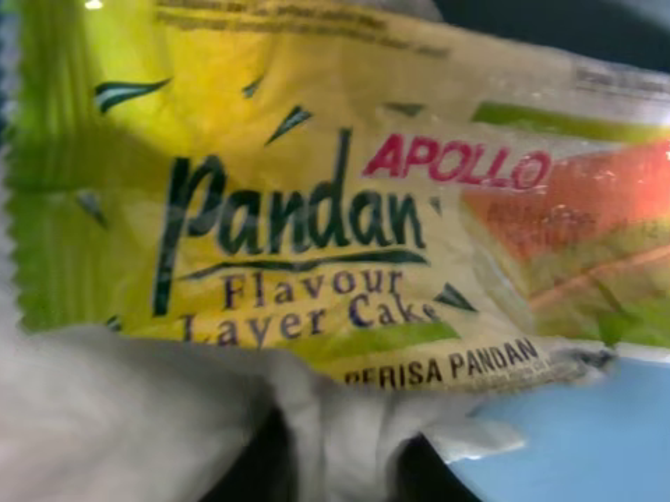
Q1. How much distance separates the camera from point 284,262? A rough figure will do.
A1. 4 in

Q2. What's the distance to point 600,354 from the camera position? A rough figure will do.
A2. 5 in

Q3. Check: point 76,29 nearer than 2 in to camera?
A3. no

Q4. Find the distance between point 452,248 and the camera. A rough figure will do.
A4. 4 in

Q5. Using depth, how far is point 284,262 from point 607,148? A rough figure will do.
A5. 4 in

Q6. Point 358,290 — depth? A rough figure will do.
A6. 4 in

